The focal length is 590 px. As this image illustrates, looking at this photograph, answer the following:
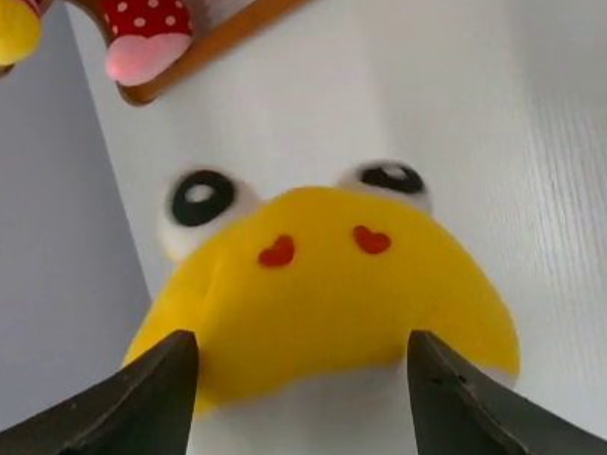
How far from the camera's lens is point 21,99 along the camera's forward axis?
79.1 centimetres

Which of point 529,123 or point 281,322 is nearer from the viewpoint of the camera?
point 281,322

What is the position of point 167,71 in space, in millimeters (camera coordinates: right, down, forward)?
(-127, -146, 562)

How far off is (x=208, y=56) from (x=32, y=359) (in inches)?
19.30

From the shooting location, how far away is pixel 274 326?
0.157m

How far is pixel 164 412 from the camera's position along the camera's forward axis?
4.44 inches

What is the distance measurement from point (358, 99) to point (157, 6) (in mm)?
190

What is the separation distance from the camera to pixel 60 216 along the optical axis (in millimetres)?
807

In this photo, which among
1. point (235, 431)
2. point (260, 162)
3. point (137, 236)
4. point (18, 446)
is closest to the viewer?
point (18, 446)

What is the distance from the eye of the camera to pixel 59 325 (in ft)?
2.602

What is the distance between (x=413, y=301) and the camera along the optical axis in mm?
166

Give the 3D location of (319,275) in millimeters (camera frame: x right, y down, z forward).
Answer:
(4, 14, 165)

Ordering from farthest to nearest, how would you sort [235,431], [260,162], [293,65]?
[260,162] → [293,65] → [235,431]

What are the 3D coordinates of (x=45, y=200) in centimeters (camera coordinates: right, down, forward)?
(-34.6, -3.6, 79.8)

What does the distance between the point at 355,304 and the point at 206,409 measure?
4.8cm

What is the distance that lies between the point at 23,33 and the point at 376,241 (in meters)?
0.331

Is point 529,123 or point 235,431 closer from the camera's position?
point 235,431

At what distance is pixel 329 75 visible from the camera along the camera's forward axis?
1.450ft

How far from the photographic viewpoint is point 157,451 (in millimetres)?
107

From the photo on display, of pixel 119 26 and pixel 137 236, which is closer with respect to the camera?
pixel 119 26

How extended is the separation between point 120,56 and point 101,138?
0.401 metres

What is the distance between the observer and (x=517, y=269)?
35.8cm

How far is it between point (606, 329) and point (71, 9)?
0.718 meters
